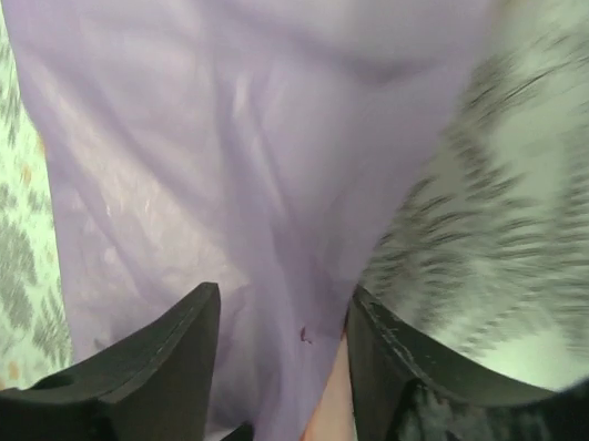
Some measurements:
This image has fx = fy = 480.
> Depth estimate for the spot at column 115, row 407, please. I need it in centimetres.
6.0 centimetres.
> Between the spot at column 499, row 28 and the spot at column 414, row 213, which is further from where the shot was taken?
The spot at column 414, row 213.
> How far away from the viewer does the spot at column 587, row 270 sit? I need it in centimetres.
16.0 centimetres.
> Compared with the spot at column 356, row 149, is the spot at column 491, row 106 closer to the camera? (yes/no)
Yes.
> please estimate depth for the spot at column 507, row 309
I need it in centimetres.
17.6 centimetres.
